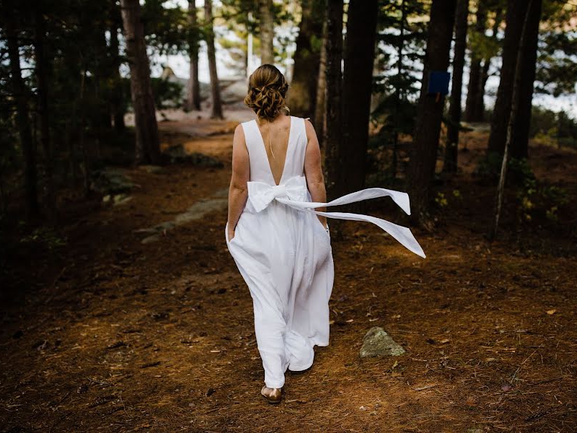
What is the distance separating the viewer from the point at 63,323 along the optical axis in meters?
5.71

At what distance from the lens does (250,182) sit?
381 cm

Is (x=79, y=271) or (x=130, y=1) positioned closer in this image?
(x=79, y=271)

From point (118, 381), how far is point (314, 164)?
101 inches

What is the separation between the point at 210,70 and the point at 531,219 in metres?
18.9

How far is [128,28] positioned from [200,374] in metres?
11.1

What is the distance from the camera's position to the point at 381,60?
9861 mm

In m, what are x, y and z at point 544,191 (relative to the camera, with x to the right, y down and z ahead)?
(5.05, -0.49, 9.86)

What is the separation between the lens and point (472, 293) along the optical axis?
17.5 feet

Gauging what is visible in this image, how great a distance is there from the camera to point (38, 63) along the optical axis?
7431mm

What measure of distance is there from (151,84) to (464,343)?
43.2 feet

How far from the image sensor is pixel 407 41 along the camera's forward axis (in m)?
8.77

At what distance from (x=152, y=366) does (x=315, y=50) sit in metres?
13.4

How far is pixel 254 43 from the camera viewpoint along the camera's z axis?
3657cm

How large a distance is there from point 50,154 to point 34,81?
2.68 metres

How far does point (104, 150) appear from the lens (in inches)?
642

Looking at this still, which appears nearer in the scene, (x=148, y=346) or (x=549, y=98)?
(x=148, y=346)

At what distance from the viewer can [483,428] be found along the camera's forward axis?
3005mm

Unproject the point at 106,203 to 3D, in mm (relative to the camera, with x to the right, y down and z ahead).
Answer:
(-4119, -285, 11006)

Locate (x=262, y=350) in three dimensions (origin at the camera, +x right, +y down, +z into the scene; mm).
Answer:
(-205, 1041, 3820)

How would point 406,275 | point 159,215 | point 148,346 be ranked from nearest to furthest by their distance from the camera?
point 148,346, point 406,275, point 159,215

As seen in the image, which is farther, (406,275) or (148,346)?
(406,275)

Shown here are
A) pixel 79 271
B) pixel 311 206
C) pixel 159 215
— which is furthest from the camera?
pixel 159 215
